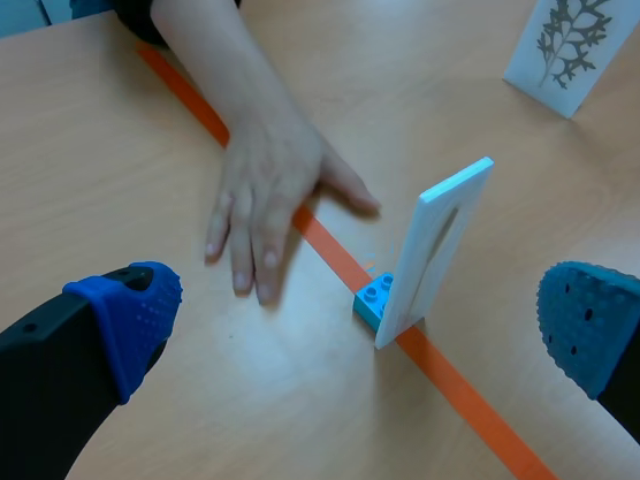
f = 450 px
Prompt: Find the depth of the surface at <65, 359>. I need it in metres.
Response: 0.077m

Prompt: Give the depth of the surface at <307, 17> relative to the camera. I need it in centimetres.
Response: 57.4cm

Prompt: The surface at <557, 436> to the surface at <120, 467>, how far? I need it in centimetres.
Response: 27.1cm

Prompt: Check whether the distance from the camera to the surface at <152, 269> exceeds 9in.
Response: no

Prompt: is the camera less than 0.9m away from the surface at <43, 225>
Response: yes

